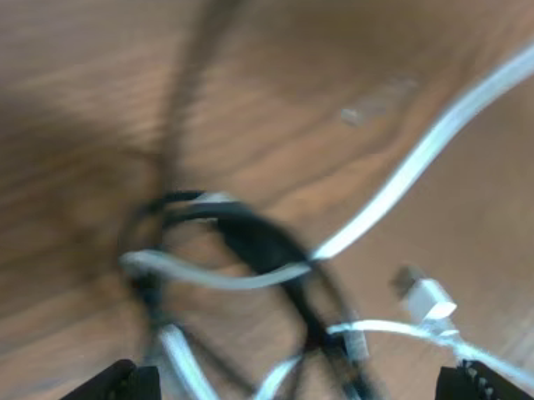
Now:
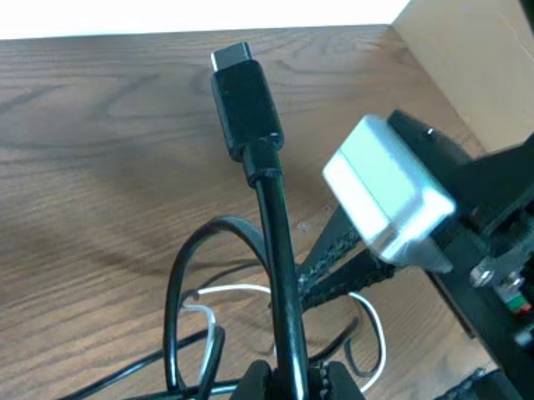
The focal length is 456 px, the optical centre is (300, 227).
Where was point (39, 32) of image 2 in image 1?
out of view
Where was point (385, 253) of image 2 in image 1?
moved
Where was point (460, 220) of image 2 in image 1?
moved
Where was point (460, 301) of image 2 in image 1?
moved
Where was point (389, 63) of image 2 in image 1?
out of view
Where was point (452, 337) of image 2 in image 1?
out of view
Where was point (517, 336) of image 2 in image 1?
moved
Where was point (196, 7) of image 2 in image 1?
out of view
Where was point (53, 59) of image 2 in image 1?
out of view
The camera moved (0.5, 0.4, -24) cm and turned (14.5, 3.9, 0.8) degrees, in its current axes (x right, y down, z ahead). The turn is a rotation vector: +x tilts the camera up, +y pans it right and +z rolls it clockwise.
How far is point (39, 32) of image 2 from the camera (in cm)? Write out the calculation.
Same point in image 1: out of view, so can't triangulate
Depth by eye: about 47.4 cm
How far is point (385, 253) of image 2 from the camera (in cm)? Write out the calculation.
Same point in image 1: it moved, so can't triangulate
Depth by eye: about 12.3 cm
